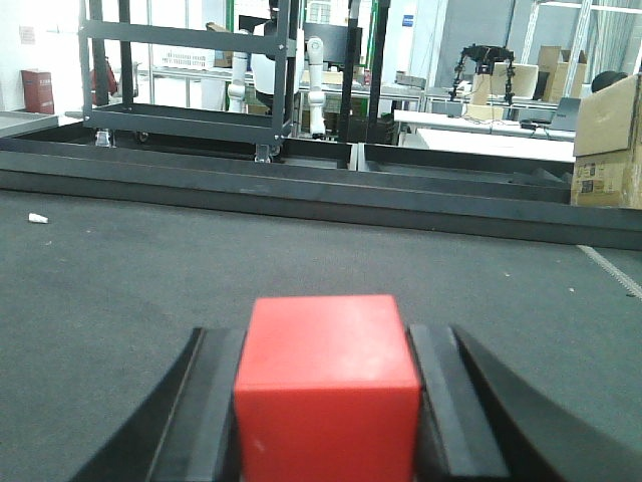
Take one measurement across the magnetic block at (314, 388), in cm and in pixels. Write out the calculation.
Actual span ≈ 3.4 cm
Opposite edges: (235, 388), (420, 388)
Span in the image = 420 − 235 = 185 px
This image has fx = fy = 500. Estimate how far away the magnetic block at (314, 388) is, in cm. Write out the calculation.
Distance = focal length × actual span / span in the image = 500 × 3.4 / 185 = 9.2 cm
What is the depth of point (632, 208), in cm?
92.3
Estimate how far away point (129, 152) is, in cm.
121.9
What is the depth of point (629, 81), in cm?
94.2
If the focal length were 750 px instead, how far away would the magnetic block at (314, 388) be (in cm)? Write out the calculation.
Distance = focal length × actual span / span in the image = 750 × 3.4 / 185 = 13.8 cm
